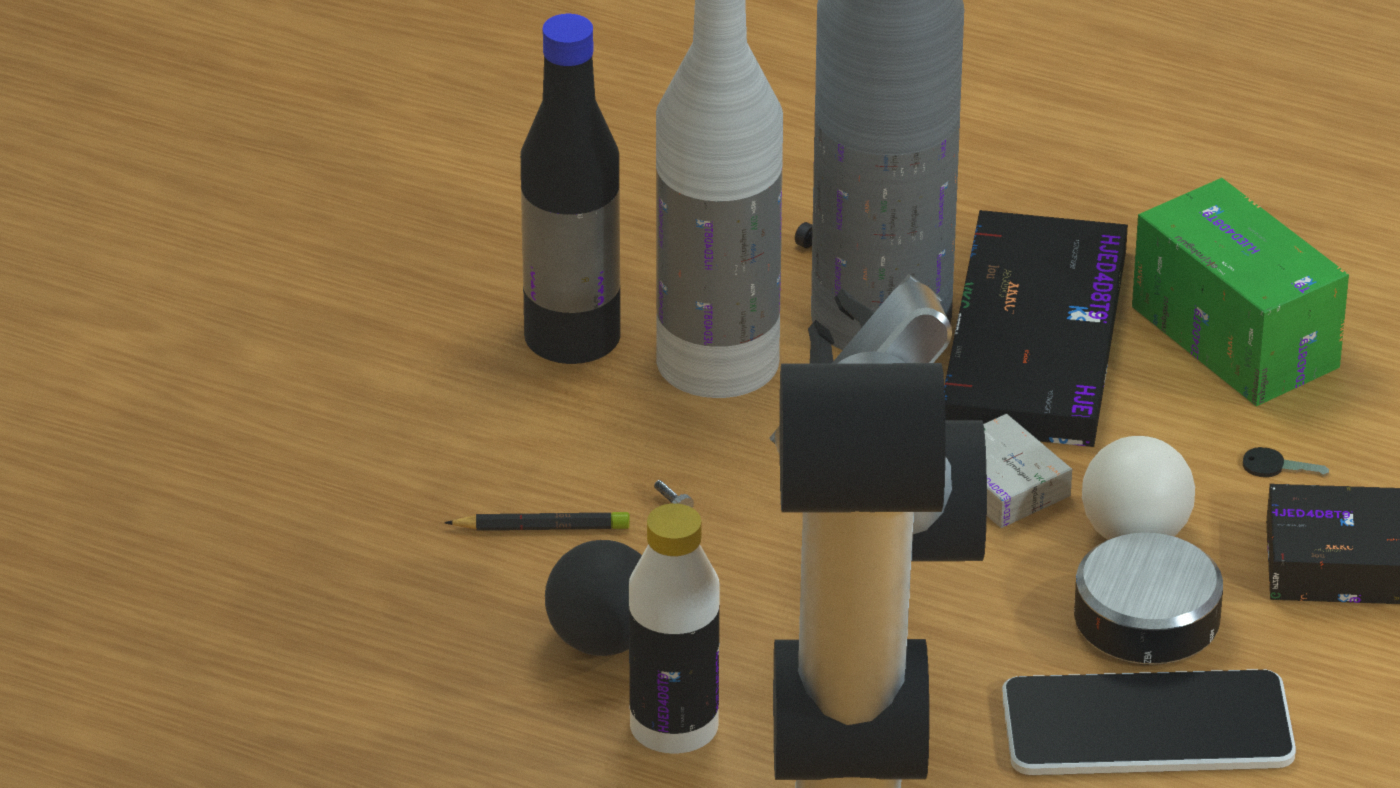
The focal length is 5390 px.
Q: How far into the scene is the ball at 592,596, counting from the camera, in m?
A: About 3.1 m
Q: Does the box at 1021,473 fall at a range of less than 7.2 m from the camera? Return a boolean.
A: True
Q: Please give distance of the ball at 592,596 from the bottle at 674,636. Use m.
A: About 0.1 m
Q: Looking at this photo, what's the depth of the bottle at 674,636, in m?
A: About 3.0 m
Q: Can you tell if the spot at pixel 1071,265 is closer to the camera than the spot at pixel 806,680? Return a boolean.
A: False
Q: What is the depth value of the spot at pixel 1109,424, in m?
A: About 3.3 m
